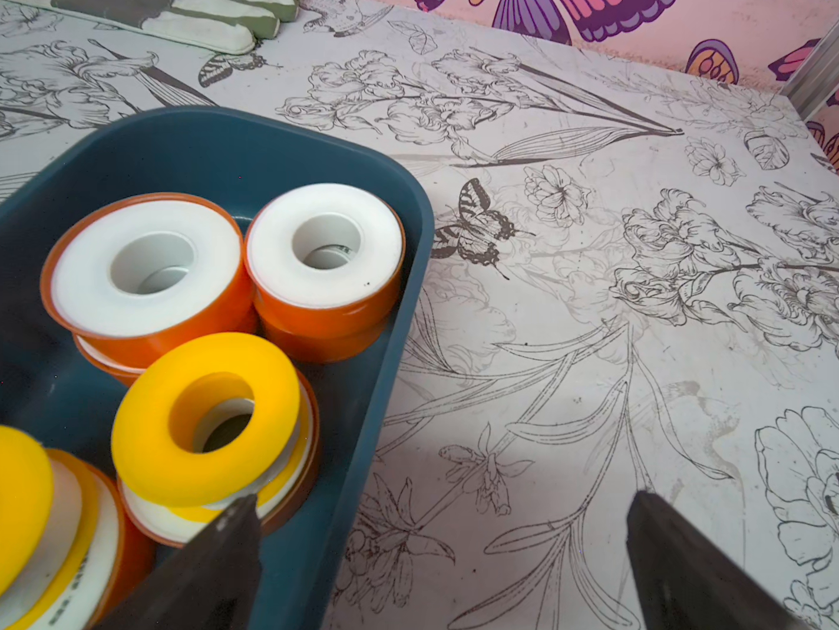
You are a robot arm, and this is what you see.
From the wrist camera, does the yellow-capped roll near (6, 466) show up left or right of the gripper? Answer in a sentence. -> With respect to the fingers, the yellow-capped roll near (6, 466) is located on the left.
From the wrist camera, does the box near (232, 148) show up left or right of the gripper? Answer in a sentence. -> With respect to the fingers, the box near (232, 148) is located on the left.
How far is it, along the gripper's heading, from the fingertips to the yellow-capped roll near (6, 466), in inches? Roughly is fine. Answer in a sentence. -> The axial distance from the jaws to the yellow-capped roll near (6, 466) is 1 in.
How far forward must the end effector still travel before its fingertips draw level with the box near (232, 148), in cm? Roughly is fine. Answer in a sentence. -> Moving straight along its axis, the tool tip reaches the level of the box near (232, 148) after 16 cm.
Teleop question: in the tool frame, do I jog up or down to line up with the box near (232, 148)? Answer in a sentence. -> In the gripper frame, the vertical direction toward the box near (232, 148) is up.
